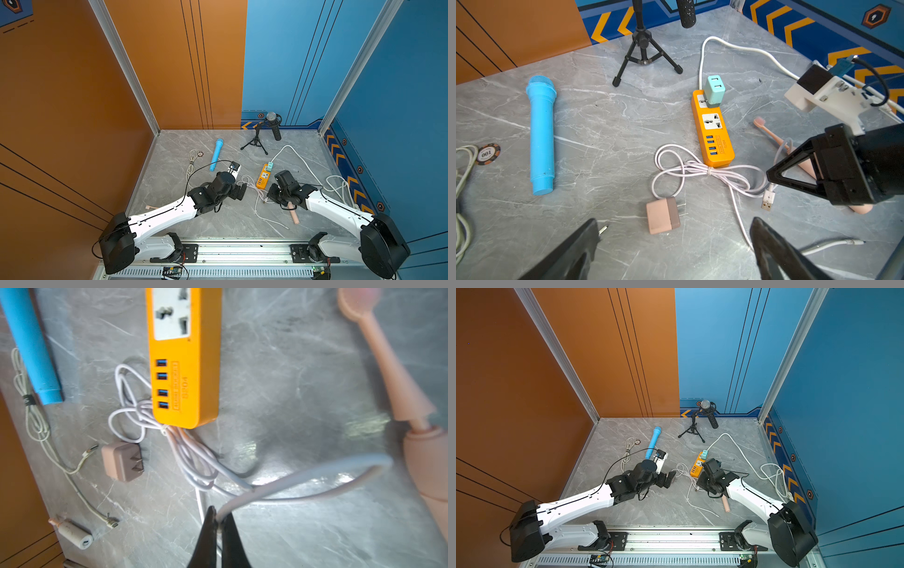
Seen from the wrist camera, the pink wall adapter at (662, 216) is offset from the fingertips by 2 centimeters to the left.
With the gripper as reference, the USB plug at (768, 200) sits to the right.
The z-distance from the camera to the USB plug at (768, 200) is 24 centimeters.
